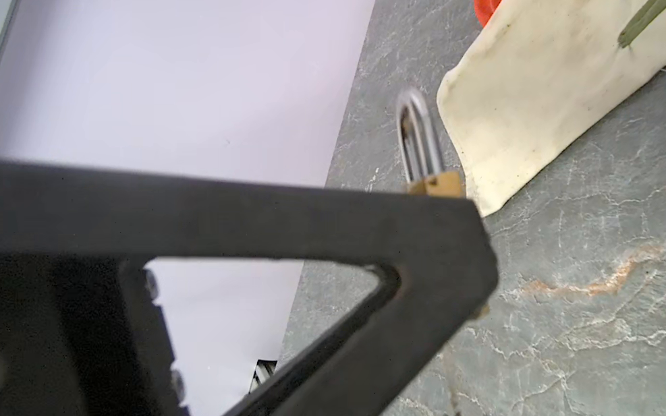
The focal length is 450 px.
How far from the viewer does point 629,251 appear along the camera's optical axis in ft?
0.688

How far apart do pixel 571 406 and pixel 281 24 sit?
24.18 inches

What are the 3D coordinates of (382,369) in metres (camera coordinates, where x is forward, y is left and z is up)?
(0.068, -0.008, -0.022)

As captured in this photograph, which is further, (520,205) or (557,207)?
(520,205)

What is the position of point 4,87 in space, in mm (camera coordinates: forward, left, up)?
(626, 346, 127)

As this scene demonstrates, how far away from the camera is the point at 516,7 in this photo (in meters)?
0.302

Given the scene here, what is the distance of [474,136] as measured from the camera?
0.350 metres

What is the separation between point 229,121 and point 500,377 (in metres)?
0.517

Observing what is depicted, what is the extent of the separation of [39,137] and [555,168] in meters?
0.594

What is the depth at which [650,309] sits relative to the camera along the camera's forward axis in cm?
19.3

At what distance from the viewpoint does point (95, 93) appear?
646mm

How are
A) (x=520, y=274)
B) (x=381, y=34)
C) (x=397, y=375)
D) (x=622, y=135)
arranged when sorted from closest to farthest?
(x=397, y=375) → (x=622, y=135) → (x=520, y=274) → (x=381, y=34)

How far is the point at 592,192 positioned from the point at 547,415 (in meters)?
0.124

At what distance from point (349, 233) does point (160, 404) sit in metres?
0.050

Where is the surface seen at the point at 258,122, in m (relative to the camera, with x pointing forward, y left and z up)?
(0.695, 0.095, 0.115)

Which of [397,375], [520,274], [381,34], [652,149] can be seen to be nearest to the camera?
[397,375]

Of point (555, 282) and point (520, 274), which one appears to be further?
point (520, 274)

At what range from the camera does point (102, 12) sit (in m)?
0.640

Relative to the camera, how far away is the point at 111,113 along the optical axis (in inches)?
25.72

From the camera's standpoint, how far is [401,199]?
0.227 ft

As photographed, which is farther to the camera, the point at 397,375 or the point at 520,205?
the point at 520,205

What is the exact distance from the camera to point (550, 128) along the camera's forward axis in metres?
0.272
